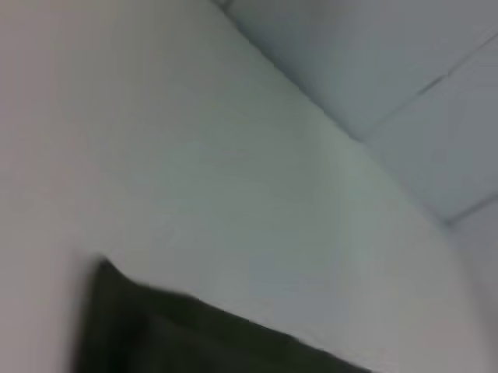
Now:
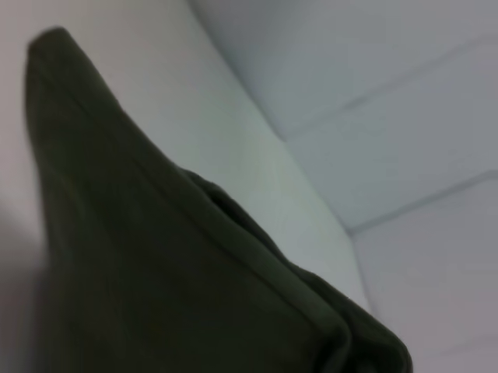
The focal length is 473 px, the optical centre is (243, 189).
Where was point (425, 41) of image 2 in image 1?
out of view
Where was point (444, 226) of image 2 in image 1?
out of view
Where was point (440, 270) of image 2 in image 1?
out of view
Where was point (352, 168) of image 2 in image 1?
[459, 163]
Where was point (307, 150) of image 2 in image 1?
[405, 152]
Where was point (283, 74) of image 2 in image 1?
[365, 80]
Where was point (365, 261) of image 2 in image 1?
[492, 261]
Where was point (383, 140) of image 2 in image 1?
[489, 127]
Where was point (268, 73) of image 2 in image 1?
[349, 83]
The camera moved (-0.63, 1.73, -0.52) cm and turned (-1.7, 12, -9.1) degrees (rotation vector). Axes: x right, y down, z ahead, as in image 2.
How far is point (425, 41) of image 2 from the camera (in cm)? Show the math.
Match in image 1: out of view, so can't triangulate
Depth by eye ≈ 88.9 cm
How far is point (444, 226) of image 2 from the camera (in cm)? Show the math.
Match in image 1: out of view, so can't triangulate
Depth by eye ≈ 107.7 cm
